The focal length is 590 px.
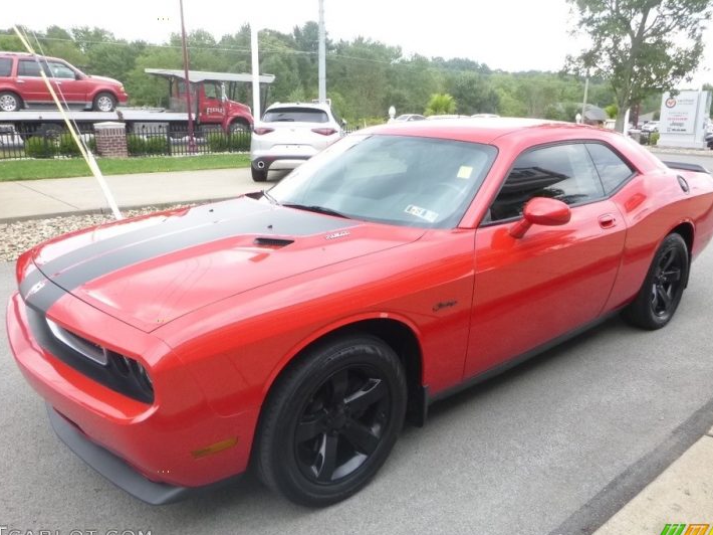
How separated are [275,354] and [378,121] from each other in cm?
5333

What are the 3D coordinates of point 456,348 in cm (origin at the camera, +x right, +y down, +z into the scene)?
(46, 38, 275)

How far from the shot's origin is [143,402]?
199 centimetres

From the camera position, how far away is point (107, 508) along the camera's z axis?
2.44m

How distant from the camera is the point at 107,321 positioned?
6.82 feet

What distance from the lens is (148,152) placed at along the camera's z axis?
1758 centimetres

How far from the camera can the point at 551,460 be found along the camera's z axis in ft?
9.21

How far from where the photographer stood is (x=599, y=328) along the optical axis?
445cm

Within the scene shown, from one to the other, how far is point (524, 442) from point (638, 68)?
2944 cm

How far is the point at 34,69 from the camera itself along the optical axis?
736 inches

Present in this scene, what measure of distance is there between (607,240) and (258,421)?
2364 millimetres

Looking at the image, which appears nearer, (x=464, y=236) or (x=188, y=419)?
(x=188, y=419)

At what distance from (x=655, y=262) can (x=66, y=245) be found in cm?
366

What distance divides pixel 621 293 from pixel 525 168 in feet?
4.08

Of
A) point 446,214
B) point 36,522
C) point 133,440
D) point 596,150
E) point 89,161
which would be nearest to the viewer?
point 133,440

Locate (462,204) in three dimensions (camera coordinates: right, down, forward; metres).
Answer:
(0.52, -0.31, 2.90)

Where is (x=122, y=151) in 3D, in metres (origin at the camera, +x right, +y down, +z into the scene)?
(-6.53, -3.23, 16.53)

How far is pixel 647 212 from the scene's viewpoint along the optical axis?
3.87 m

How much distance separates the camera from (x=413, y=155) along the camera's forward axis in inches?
130

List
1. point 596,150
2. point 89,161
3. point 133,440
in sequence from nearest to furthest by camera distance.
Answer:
point 133,440
point 596,150
point 89,161

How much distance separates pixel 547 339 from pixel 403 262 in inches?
50.5

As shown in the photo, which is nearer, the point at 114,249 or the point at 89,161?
the point at 114,249

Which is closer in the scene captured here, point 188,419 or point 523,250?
point 188,419
